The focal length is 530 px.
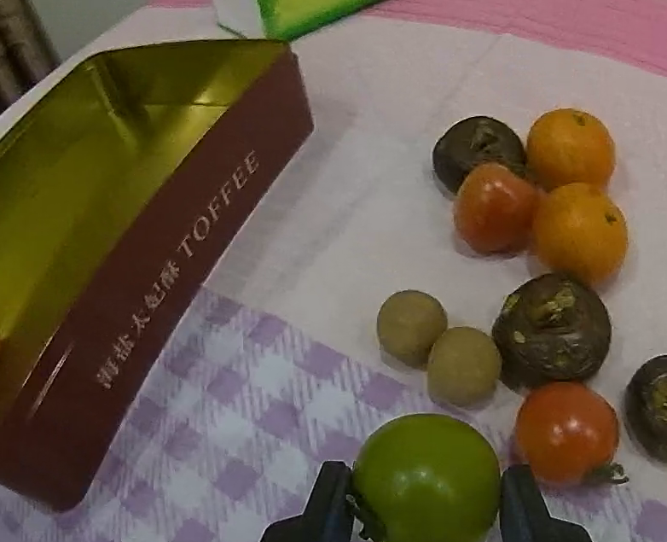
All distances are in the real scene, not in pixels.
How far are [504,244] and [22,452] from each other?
0.623ft

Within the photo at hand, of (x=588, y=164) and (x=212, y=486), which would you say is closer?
(x=212, y=486)

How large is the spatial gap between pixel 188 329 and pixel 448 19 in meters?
0.277

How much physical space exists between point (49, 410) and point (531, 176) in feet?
0.680

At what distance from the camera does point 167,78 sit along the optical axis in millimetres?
309

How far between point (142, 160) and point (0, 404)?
0.517 ft

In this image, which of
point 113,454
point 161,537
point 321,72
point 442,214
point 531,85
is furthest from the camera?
point 321,72

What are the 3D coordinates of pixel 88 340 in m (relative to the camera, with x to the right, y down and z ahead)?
(-0.087, 0.021, 0.171)

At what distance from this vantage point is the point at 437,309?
0.552ft

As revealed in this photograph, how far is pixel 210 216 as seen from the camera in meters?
0.220

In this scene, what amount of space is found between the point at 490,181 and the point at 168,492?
0.162 metres

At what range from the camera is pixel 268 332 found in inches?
7.83

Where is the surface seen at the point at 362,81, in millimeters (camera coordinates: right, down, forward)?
(14, -114, 301)

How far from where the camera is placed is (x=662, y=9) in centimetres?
31.9

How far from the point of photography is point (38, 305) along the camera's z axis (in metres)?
0.242

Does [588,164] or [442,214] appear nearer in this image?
[588,164]

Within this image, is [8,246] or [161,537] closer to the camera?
[161,537]

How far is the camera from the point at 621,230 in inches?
6.57

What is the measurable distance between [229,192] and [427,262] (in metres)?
0.092

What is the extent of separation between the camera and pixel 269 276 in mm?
218

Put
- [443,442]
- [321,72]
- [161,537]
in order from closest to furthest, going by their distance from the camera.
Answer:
[443,442]
[161,537]
[321,72]

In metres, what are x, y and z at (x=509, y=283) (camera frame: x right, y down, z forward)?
(0.066, 0.004, 0.191)

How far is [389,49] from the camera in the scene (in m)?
0.323
